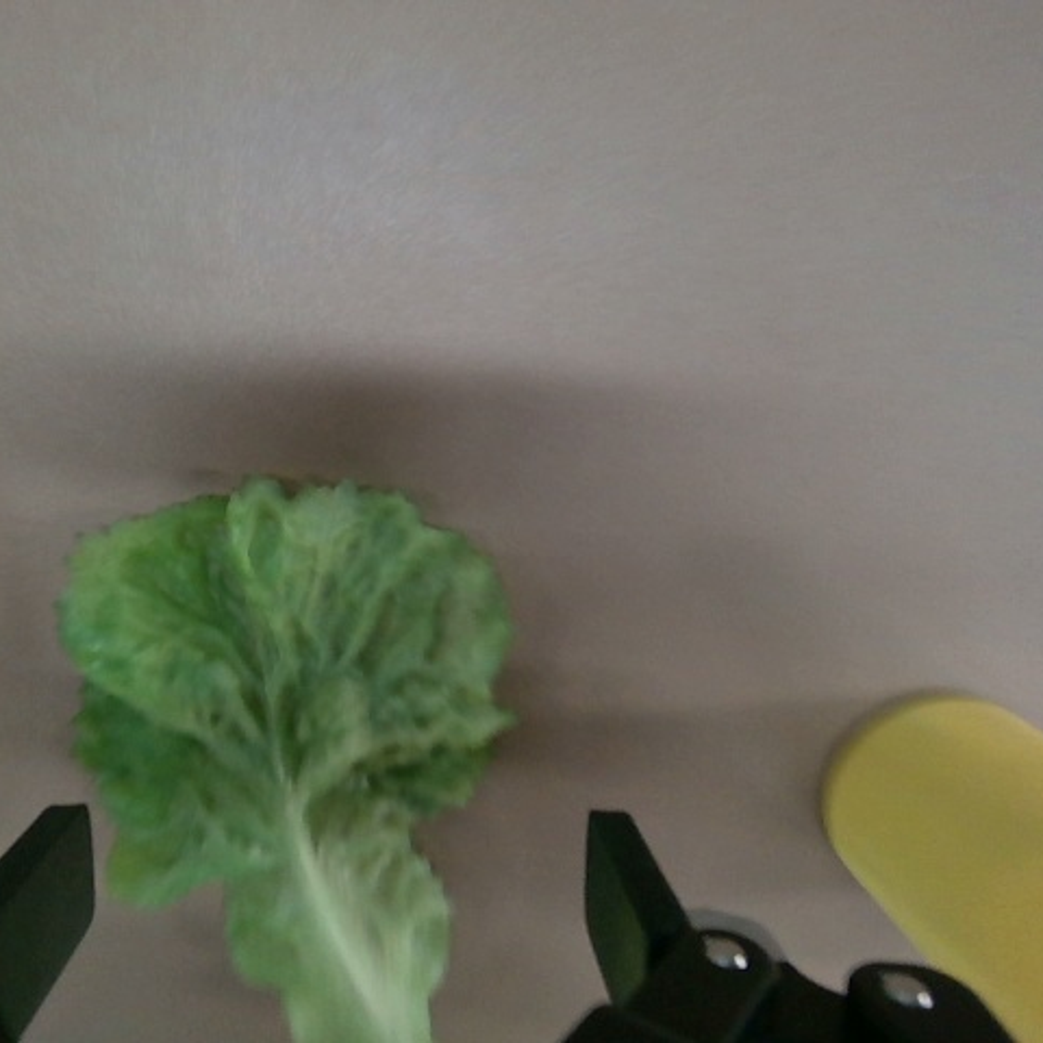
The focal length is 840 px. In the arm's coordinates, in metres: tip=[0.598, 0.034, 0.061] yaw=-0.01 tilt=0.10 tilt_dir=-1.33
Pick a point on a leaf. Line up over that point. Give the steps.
Leaf: pixel (283, 663)
Where the gripper would land: (353, 722)
Offset right in the image ≈ -0.017 m
Offset up in the image ≈ 0.014 m
Image right, in the arm's axes = (cos(yaw), sin(yaw)) = (cos(-0.01), sin(-0.01)) = (1.000, -0.010)
Image up, in the arm's axes = (-sin(yaw), cos(yaw)) = (0.010, 1.000)
Move = offset right × image right + offset up × image up = -0.017 × (1.000, -0.010) + 0.014 × (0.010, 1.000) = (-0.017, 0.014) m
New position = tip + move = (0.598, 0.034) + (-0.017, 0.014) = (0.581, 0.048) m
Length of the move = √((-0.017)² + 0.014²) = 0.022 m
Lined up before the move (within 0.02 m)? 0.022 ≥ 0.02, so no
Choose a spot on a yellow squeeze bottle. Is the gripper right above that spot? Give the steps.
Yellow squeeze bottle: pixel (963, 855)
Where the gripper would land: (353, 722)
Offset right in the image ≈ 0.140 m
Offset up in the image ≈ -0.024 m
Image right, in the arm's axes = (cos(yaw), sin(yaw)) = (cos(-0.01), sin(-0.01)) = (1.000, -0.010)
Image up, in the arm's axes = (-sin(yaw), cos(yaw)) = (0.010, 1.000)
Move = offset right × image right + offset up × image up = 0.140 × (1.000, -0.010) + (-0.024) × (0.010, 1.000) = (0.140, -0.025) m
New position = tip + move = (0.598, 0.034) + (0.140, -0.025) = (0.738, 0.009) m
Length of the move = √(0.140² + (-0.025)²) = 0.142 m
Lined up (within 0.02 m)? 0.142 ≥ 0.02, so no
